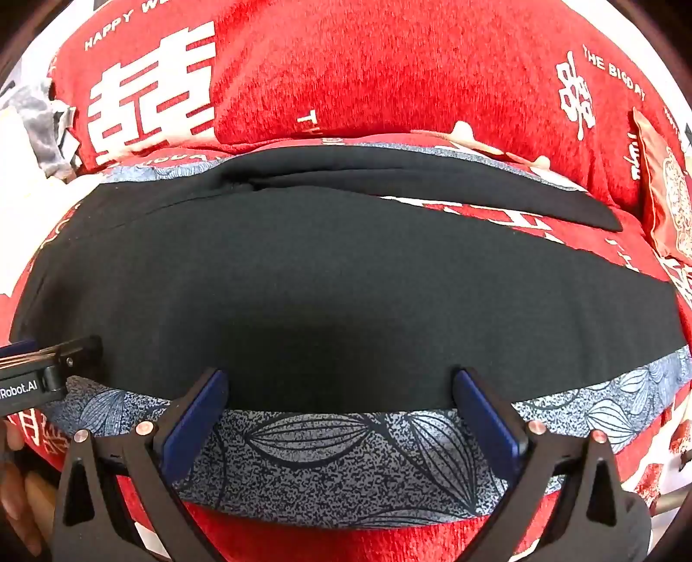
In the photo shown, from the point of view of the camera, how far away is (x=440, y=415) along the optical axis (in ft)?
0.341

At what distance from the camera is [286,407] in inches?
4.16

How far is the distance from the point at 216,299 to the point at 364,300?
7.8cm

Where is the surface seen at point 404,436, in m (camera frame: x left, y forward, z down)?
(-0.026, 0.099, 0.067)

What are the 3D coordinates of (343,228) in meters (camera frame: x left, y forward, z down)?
(0.001, 0.153, -0.030)

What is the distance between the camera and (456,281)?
0.138 metres

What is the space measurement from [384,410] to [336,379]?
25 mm

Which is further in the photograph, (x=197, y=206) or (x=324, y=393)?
(x=197, y=206)

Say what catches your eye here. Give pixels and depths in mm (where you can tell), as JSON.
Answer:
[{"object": "patterned red pillow", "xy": [671, 194]}, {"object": "pants", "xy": [347, 277], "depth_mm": 137}]

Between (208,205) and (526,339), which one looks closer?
(526,339)

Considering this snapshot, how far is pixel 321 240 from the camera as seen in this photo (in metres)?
0.149

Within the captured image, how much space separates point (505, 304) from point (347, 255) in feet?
0.307

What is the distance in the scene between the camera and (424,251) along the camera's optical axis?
0.147 meters

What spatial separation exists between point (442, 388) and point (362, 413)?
1.52 inches

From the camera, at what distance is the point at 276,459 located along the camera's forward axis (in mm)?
92

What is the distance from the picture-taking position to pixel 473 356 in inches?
4.62

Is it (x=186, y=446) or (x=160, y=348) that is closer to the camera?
(x=186, y=446)

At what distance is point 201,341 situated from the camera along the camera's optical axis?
0.391 ft
